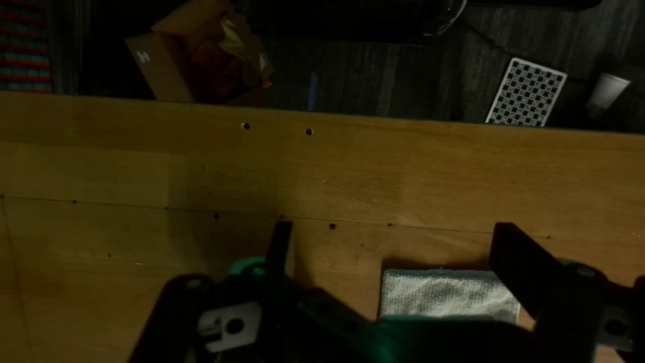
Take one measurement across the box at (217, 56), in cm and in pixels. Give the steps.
Actual size ≈ 39.5 cm
Opposite edges: (153, 92), (255, 36)
Size in pixels = √((255 - 153)² + (92 - 36)²) = 116 px
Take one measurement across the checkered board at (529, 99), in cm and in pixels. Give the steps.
Actual size ≈ 20.4 cm
Opposite edges: (500, 87), (552, 109)
Size in pixels = √((552 - 500)² + (109 - 87)²) = 56 px
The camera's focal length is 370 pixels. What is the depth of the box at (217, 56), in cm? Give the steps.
Depth = focal length · actual size / size in pixels = 370 · 39.5 / 116 = 126.0 cm
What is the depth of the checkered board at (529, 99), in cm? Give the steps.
Depth = focal length · actual size / size in pixels = 370 · 20.4 / 56 = 134.8 cm
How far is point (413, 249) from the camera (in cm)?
50.6
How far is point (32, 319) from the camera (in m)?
0.56
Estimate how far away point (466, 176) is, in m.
0.48
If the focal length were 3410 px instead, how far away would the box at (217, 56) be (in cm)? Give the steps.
Depth = focal length · actual size / size in pixels = 3410 · 39.5 / 116 = 1161.2 cm
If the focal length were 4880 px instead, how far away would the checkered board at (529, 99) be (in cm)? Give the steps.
Depth = focal length · actual size / size in pixels = 4880 · 20.4 / 56 = 1777.7 cm
